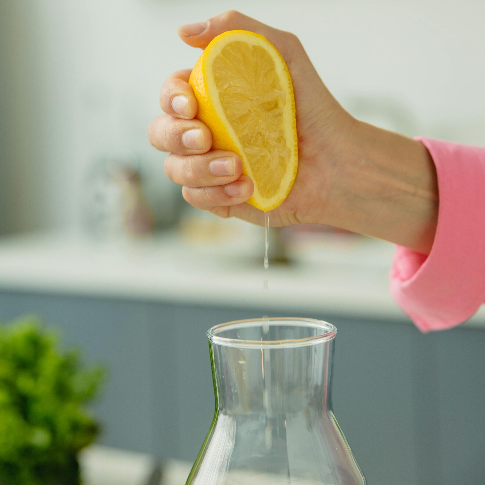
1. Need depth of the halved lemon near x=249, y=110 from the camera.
35.5 centimetres
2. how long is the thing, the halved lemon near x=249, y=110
7.2 centimetres
